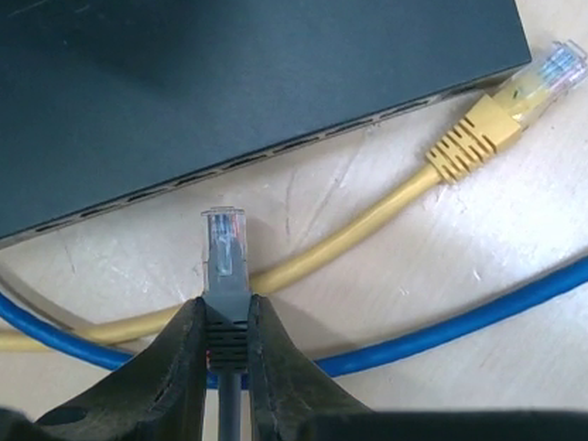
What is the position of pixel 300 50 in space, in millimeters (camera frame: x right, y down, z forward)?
(1, -40, 133)

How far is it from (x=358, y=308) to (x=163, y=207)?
2.51 inches

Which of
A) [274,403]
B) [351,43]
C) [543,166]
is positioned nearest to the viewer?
[274,403]

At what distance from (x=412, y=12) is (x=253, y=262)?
0.077 m

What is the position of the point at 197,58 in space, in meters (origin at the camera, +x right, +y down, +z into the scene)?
(-0.023, -0.039, 0.134)

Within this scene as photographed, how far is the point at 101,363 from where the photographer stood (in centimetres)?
16.0

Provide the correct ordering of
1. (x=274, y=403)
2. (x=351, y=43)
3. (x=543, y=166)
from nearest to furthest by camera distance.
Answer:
(x=274, y=403), (x=351, y=43), (x=543, y=166)

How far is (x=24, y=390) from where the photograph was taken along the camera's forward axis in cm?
16.9

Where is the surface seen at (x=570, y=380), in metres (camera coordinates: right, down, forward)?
(0.074, 0.044, 0.155)

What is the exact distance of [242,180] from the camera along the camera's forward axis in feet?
0.527

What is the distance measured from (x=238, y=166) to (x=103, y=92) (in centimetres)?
4.0

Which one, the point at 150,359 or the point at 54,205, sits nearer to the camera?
the point at 150,359

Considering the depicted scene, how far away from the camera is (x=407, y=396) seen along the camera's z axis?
159mm

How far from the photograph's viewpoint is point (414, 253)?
15.7 cm

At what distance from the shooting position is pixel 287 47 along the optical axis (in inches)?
5.24

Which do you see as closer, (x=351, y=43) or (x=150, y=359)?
(x=150, y=359)

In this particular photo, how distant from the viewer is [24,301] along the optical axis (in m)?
0.168

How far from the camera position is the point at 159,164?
0.136 m

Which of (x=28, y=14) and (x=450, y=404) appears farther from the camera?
(x=450, y=404)

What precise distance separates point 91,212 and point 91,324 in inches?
1.54

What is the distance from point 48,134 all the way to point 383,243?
0.306 feet

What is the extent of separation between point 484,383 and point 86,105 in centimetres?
12.9

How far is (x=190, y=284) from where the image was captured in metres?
0.163
